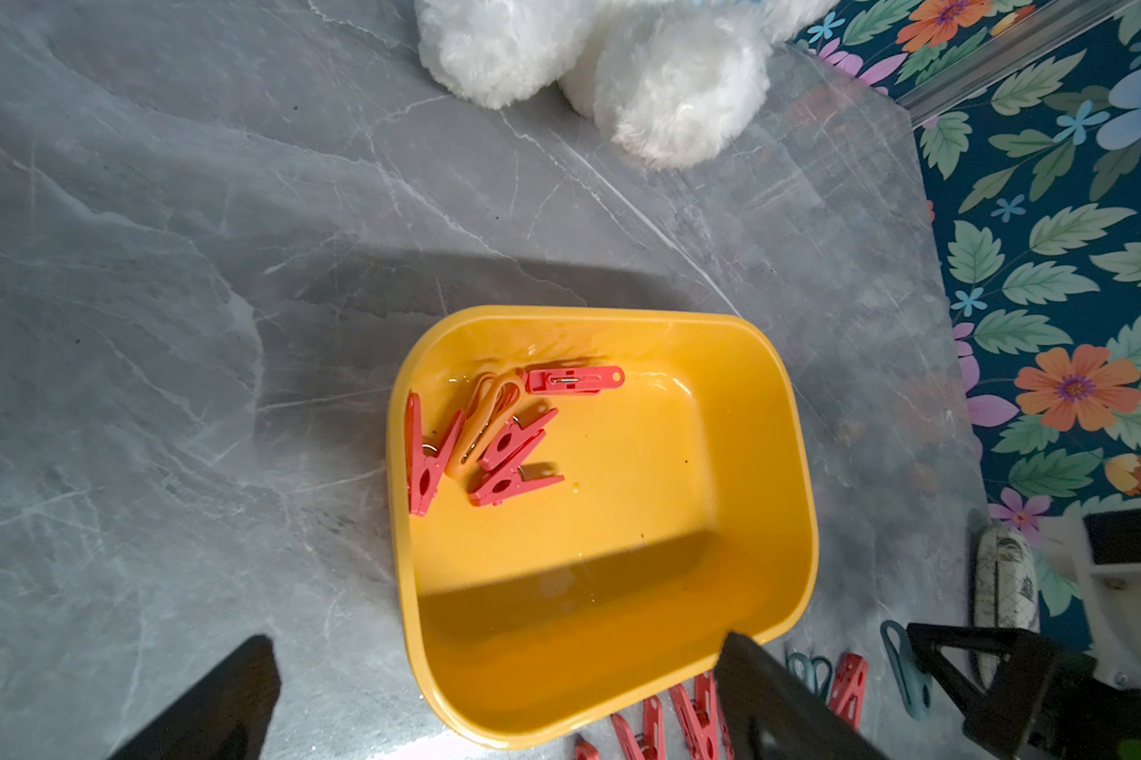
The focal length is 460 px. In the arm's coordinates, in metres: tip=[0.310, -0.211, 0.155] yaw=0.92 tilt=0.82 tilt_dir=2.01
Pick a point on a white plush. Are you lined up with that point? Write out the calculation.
White plush: at (651, 68)
Going straight down, the gripper lands at: (414, 601)
Error right in the image ~ 0.083 m
Error up in the image ~ 0.208 m
Image right, in the arm's axes = (cos(yaw), sin(yaw)) = (cos(0.92), sin(0.92)) = (0.606, 0.796)
Image up, in the arm's axes = (-sin(yaw), cos(yaw)) = (-0.796, 0.606)
Move = error right * image right + error up * image up = 0.083 * (0.606, 0.796) + 0.208 * (-0.796, 0.606) = (-0.115, 0.192) m
Goal = tip + move = (0.310, -0.211) + (-0.115, 0.192) = (0.195, -0.019) m
Distance to move = sqrt((-0.115)**2 + 0.192**2) = 0.224 m
Lined up (within 0.02 m)? 0.224 >= 0.02, so no
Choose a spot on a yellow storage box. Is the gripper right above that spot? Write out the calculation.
Yellow storage box: at (785, 443)
Going straight down, the gripper lands at: (414, 601)
Error right in the image ~ 0.212 m
Error up in the image ~ 0.066 m
Image right, in the arm's axes = (cos(yaw), sin(yaw)) = (cos(0.92), sin(0.92)) = (0.606, 0.796)
Image up, in the arm's axes = (-sin(yaw), cos(yaw)) = (-0.796, 0.606)
Move = error right * image right + error up * image up = 0.212 * (0.606, 0.796) + 0.066 * (-0.796, 0.606) = (0.076, 0.209) m
Goal = tip + move = (0.310, -0.211) + (0.076, 0.209) = (0.386, -0.002) m
Distance to move = sqrt(0.076**2 + 0.209**2) = 0.222 m
Lined up (within 0.02 m)? 0.222 >= 0.02, so no
